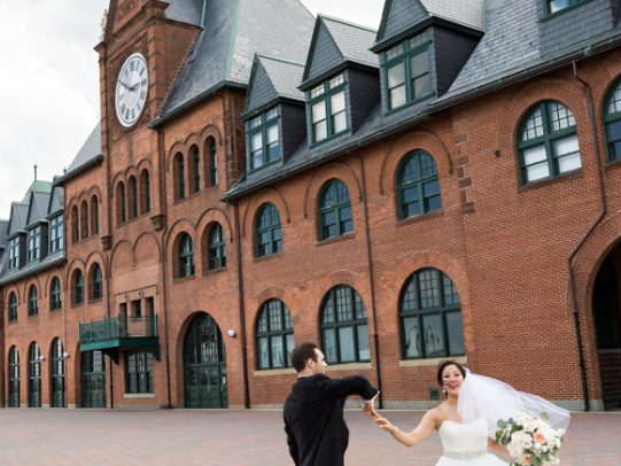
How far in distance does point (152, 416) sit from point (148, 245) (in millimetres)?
9407

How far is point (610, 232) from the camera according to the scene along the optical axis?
51.7 ft

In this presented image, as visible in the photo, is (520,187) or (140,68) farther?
(140,68)

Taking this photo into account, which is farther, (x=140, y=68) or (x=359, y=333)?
(x=140, y=68)

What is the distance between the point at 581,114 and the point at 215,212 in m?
17.3

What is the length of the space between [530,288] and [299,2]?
24.5 m

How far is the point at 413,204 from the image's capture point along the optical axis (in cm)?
2165

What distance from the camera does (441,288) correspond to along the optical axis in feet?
67.0

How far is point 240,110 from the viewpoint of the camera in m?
30.6

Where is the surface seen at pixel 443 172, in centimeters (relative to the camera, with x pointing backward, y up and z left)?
(-2056, 174, -386)

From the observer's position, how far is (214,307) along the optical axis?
29992mm

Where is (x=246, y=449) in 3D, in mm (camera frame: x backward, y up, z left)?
(-13790, -4196, 1240)

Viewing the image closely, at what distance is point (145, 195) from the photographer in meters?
35.7

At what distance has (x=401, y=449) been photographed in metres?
12.1

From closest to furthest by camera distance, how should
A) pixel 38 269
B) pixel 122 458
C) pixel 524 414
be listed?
pixel 524 414 → pixel 122 458 → pixel 38 269

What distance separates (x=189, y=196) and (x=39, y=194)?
24.6 metres

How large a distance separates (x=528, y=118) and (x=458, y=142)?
86.7 inches

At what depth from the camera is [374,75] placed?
2551cm

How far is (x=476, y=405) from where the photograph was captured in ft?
14.1

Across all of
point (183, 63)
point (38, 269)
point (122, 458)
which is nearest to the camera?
point (122, 458)

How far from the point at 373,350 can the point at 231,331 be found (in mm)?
8177

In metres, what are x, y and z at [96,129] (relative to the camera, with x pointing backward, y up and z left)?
(-43.73, 5.86, 12.11)
